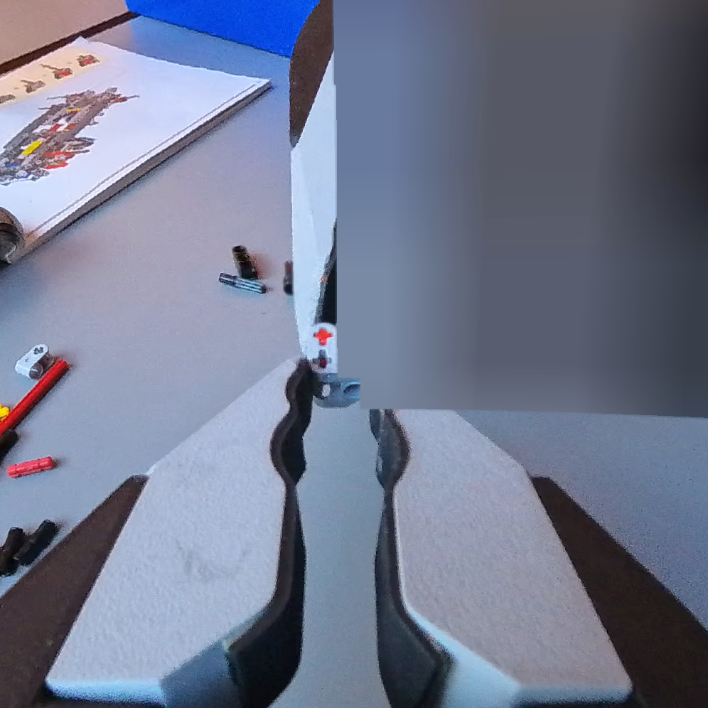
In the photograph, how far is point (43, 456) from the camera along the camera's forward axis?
217mm

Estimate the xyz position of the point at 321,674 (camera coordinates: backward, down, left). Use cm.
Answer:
(-15.9, 9.6, 0.9)

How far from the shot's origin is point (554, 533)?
8.2 centimetres

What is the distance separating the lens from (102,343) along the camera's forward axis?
264 mm

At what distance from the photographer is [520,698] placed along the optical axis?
0.194ft

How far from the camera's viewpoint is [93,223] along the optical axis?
0.338 meters

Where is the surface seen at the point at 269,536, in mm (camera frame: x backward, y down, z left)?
(-80, 27, 12)

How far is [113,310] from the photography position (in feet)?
0.922

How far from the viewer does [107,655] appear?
63 millimetres

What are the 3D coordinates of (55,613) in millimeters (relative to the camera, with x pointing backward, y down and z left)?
(-68, 33, 37)

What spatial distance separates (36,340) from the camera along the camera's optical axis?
26.5 cm

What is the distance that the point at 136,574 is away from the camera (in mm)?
74
